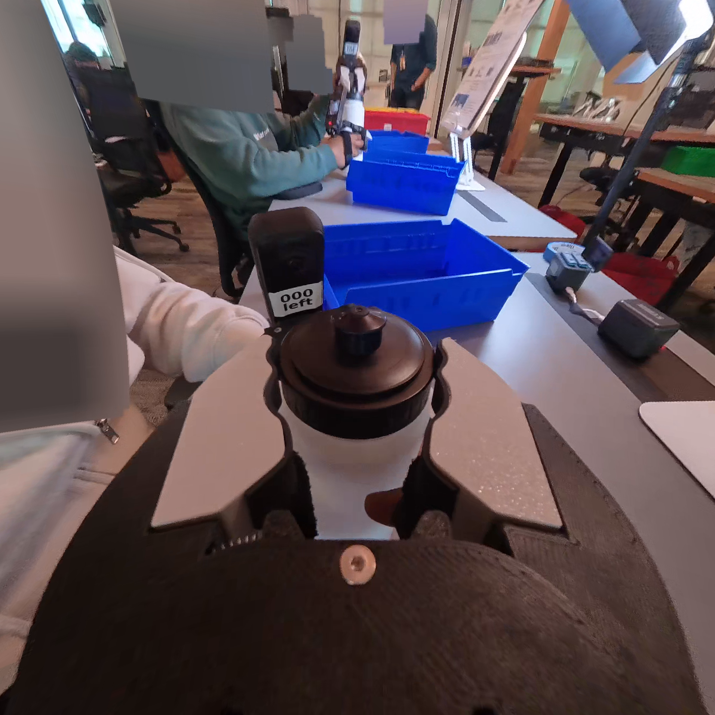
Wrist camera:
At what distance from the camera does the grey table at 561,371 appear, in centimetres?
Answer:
~43.1 centimetres
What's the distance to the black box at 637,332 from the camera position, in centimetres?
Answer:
~44.2 centimetres
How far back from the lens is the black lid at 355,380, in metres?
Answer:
~0.110 metres
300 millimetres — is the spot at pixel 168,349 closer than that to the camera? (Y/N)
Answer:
N
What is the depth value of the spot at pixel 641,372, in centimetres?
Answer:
~43.5 centimetres
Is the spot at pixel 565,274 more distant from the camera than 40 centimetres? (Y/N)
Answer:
Y
